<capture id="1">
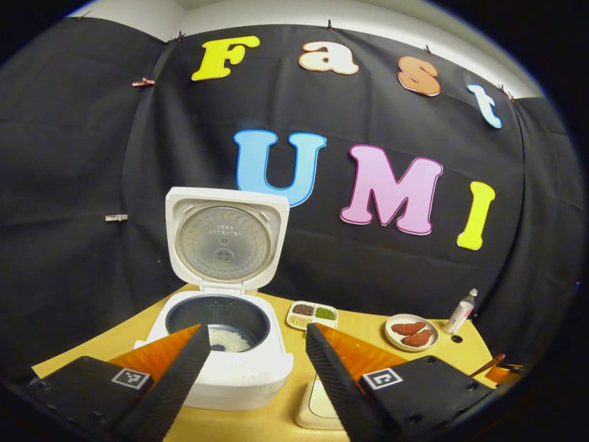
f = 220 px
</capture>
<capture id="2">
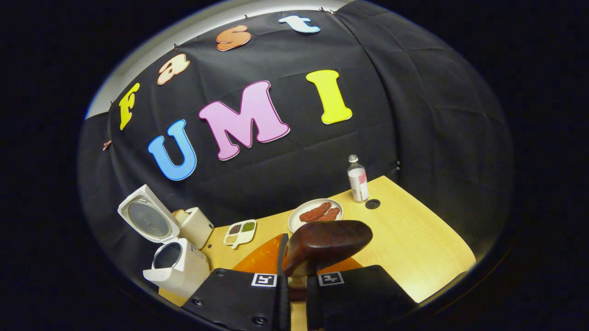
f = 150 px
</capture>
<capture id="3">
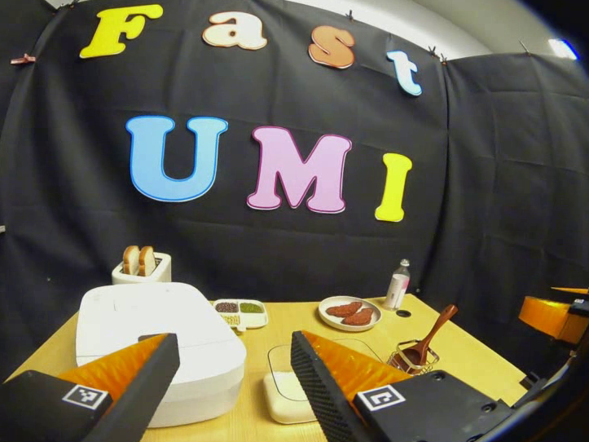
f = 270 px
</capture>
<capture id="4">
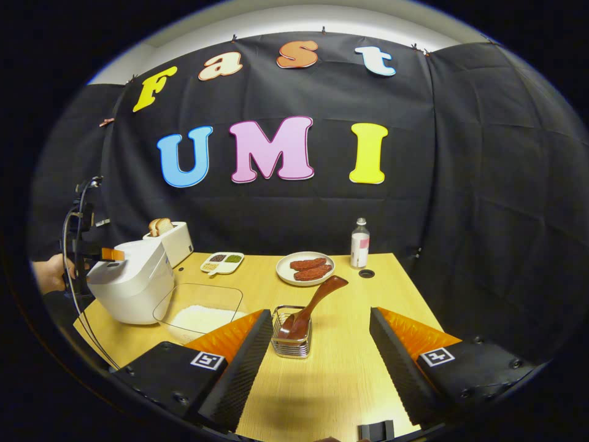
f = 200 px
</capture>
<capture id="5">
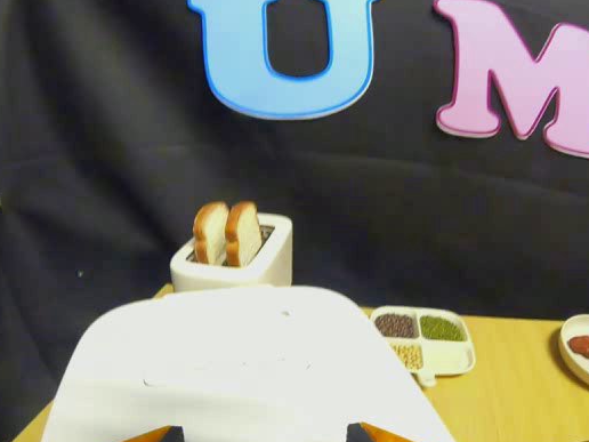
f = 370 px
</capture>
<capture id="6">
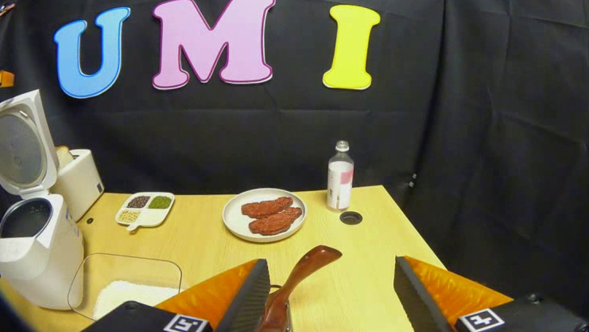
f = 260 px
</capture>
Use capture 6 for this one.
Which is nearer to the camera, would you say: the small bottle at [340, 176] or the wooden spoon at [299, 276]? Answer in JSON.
{"value": "wooden spoon"}
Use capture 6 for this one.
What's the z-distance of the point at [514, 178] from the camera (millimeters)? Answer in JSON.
{"value_mm": 564}
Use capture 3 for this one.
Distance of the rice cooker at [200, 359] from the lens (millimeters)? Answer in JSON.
{"value_mm": 263}
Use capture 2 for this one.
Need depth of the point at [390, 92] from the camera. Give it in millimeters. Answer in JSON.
{"value_mm": 591}
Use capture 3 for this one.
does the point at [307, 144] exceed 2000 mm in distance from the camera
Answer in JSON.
{"value": false}
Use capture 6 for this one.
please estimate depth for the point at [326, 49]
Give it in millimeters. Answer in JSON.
{"value_mm": 686}
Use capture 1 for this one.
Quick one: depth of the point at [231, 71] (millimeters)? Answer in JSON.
{"value_mm": 664}
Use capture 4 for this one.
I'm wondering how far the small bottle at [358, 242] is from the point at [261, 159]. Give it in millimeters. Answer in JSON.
{"value_mm": 549}
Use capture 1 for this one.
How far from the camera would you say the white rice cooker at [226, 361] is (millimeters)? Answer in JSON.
{"value_mm": 207}
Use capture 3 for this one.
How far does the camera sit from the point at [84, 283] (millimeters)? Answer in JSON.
{"value_mm": 630}
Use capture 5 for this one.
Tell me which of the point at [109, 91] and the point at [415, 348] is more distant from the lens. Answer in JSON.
{"value": "point at [109, 91]"}
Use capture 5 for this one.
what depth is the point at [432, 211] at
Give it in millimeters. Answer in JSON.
{"value_mm": 566}
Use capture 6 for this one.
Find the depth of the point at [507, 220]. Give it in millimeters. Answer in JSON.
{"value_mm": 588}
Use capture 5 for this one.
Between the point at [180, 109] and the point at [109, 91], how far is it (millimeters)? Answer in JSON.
{"value_mm": 140}
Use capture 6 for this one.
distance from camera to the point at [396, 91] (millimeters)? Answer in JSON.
{"value_mm": 781}
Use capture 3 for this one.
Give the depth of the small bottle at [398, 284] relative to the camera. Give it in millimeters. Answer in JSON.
{"value_mm": 779}
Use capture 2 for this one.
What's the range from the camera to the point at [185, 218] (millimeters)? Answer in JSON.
{"value_mm": 499}
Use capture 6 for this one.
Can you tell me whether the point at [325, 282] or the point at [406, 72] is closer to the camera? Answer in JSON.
{"value": "point at [325, 282]"}
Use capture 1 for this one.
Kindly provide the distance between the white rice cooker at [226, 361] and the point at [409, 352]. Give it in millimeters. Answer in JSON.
{"value_mm": 525}
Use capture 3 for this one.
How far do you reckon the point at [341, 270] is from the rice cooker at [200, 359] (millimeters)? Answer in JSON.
{"value_mm": 687}
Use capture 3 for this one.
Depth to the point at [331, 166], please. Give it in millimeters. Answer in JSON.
{"value_mm": 837}
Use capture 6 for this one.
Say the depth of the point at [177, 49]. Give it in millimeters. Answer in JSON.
{"value_mm": 611}
